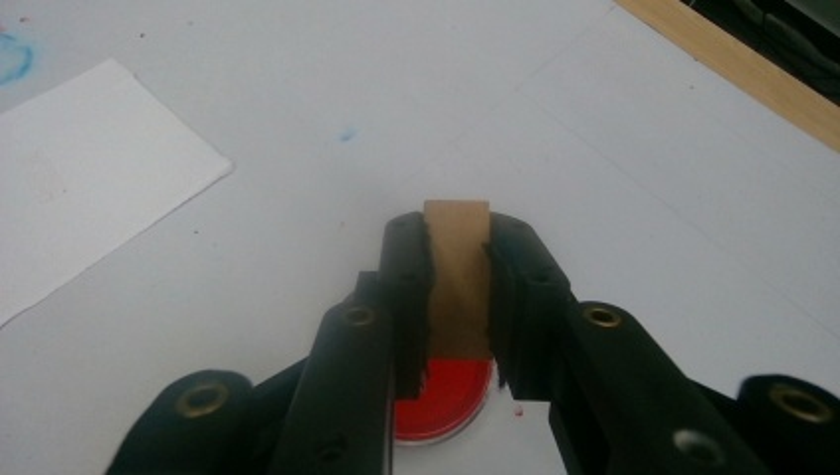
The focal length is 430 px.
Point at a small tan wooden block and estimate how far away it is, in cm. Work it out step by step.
Position in the image: (456, 218)
Opposite edges: (456, 202), (458, 356)
Span in pixels = √((458 - 456)² + (356 - 202)²) = 154 px
True span ≈ 3.5 cm
Depth = focal length × true span / span in pixels = 430 × 3.5 / 154 = 9.8 cm
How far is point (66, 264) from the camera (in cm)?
20.3
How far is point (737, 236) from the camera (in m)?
0.277
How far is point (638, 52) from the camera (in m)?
0.339
